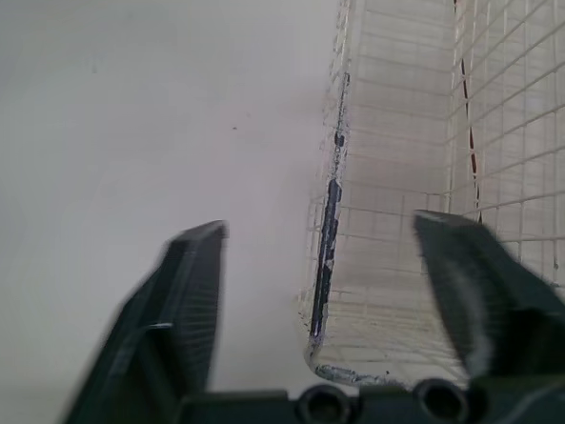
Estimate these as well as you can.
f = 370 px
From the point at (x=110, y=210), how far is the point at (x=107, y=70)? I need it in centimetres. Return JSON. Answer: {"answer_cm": 7.3}
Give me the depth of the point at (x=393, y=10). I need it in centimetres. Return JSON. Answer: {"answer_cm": 21.8}
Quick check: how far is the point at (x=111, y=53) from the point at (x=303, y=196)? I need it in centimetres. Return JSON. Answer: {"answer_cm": 12.6}
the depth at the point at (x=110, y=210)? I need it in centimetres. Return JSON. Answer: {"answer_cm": 18.8}
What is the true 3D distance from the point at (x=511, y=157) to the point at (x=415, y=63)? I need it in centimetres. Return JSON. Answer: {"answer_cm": 7.9}
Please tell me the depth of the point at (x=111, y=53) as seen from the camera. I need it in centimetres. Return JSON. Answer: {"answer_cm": 19.7}
